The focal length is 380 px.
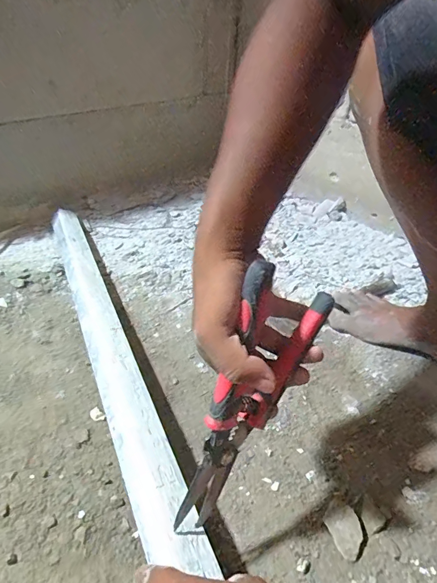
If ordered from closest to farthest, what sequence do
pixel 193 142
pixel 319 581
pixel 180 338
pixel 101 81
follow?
pixel 319 581 → pixel 180 338 → pixel 101 81 → pixel 193 142

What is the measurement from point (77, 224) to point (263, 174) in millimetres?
561

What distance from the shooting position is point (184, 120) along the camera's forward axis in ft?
3.148

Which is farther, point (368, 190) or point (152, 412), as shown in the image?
point (368, 190)

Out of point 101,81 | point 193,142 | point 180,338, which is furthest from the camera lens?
point 193,142

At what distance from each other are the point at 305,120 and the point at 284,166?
0.037 meters

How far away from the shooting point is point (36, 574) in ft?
1.051

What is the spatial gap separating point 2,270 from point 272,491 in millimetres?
564

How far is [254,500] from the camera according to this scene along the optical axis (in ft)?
1.244

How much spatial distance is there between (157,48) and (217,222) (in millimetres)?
686

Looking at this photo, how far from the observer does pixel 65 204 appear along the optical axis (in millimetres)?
802

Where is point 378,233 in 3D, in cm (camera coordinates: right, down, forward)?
(34.4, -12.4, 82.4)

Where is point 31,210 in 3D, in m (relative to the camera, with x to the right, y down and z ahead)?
(-0.372, -0.161, 0.761)

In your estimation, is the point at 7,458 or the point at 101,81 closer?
the point at 7,458

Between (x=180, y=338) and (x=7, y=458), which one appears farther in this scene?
(x=180, y=338)

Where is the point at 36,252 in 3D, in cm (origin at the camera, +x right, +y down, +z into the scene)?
(-34.0, -7.2, 71.6)

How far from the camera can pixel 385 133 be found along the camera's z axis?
0.428 m

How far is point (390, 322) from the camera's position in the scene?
0.537 metres

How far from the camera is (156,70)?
2.606 ft

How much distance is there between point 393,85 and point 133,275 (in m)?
0.465

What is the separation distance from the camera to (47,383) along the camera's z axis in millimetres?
477

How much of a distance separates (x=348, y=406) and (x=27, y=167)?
0.677 m

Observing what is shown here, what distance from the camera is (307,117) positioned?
0.956ft
